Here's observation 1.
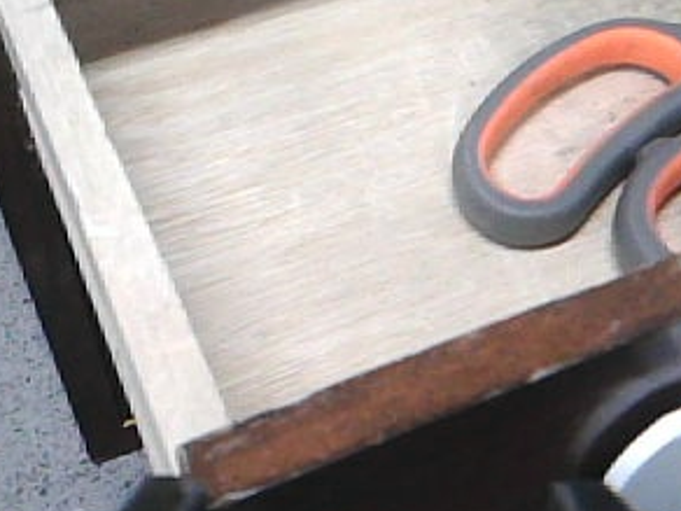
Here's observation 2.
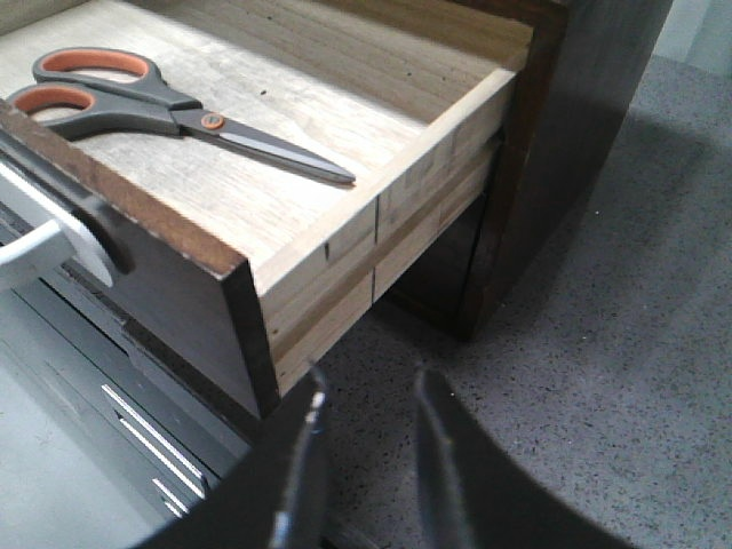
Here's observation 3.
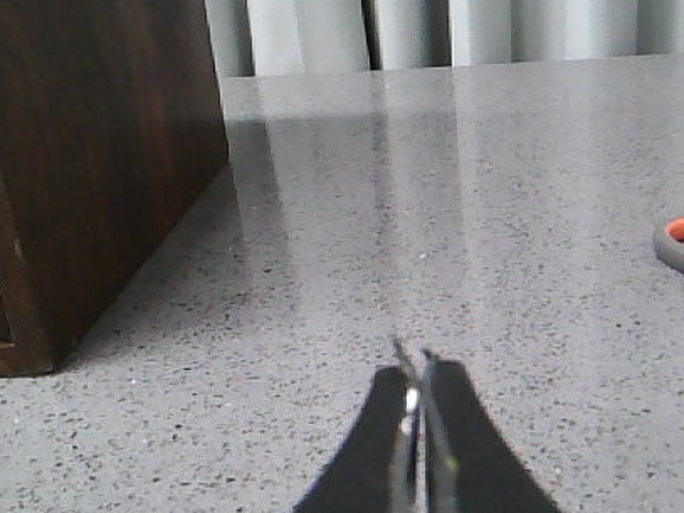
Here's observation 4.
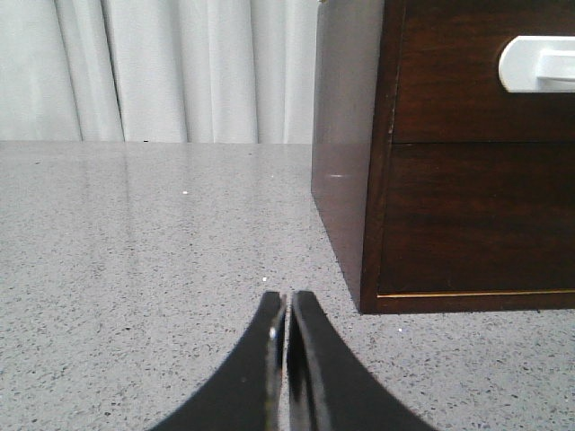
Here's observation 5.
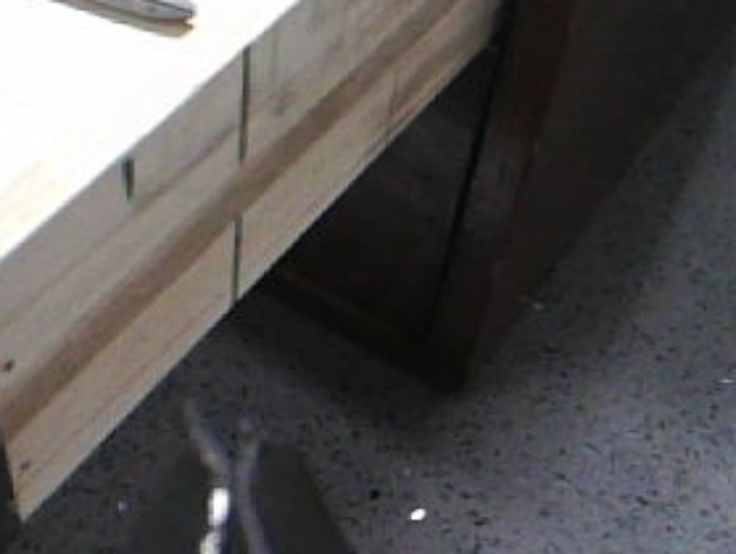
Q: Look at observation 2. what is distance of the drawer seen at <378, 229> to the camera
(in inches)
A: 7.8 inches.
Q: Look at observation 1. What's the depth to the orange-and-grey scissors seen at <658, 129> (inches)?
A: 10.2 inches.
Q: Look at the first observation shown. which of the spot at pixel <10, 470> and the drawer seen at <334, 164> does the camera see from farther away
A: The spot at pixel <10, 470>.
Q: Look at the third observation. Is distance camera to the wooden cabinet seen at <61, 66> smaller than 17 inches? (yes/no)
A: Yes.
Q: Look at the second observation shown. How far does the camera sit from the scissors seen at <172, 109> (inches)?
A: 11.2 inches.
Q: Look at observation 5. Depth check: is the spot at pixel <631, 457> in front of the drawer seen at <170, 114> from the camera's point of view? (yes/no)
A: No.
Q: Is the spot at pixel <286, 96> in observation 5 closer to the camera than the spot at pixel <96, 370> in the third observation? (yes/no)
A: Yes.
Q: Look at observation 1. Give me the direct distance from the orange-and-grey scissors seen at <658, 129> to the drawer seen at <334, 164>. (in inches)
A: 2.9 inches.
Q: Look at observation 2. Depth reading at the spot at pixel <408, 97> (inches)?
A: 12.0 inches.
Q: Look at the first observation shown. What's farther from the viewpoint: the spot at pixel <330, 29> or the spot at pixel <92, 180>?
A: The spot at pixel <330, 29>.
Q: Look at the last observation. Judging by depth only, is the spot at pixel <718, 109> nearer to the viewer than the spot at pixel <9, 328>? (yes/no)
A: No.
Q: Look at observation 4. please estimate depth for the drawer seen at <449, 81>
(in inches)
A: 9.8 inches.
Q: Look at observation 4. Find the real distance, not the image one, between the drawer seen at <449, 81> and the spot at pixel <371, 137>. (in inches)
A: 2.1 inches.
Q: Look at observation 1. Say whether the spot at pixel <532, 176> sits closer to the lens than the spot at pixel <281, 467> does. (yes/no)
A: No.
